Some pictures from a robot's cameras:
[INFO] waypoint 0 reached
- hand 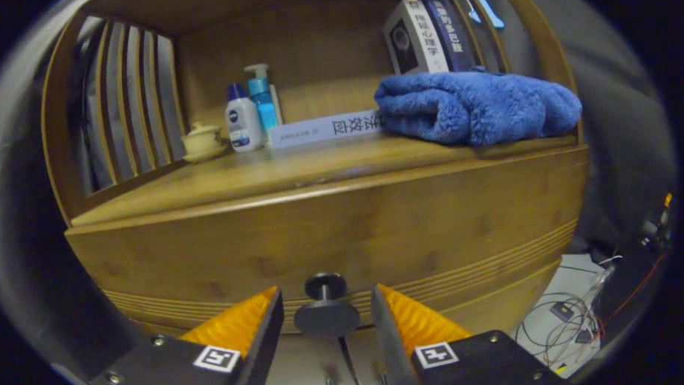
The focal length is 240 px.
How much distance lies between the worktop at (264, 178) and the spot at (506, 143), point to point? 16.9 cm
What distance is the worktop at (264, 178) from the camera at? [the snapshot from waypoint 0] 15.2 cm
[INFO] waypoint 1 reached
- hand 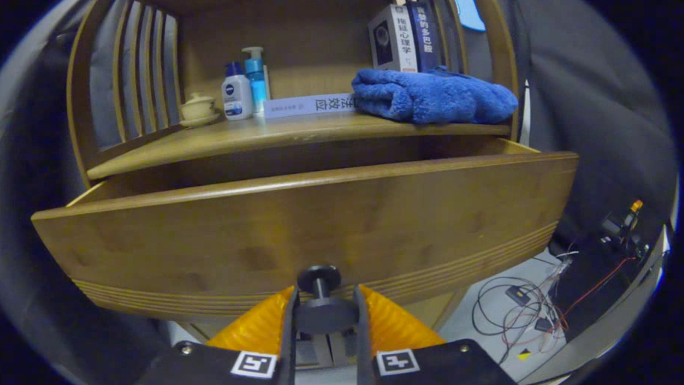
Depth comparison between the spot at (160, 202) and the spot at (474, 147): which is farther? The spot at (474, 147)
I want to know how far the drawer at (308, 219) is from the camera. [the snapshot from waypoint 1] 12.4 cm
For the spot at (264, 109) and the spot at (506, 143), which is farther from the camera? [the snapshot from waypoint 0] The spot at (264, 109)
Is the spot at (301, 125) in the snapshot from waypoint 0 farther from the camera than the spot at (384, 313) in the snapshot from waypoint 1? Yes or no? Yes
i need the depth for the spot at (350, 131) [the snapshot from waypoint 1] 22.2 cm
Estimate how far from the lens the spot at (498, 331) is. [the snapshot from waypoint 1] 67.3 cm
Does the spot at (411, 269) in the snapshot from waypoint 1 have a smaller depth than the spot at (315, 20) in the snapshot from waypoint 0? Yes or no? Yes
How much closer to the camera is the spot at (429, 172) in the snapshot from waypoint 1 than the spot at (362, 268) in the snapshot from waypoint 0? 2.7 cm
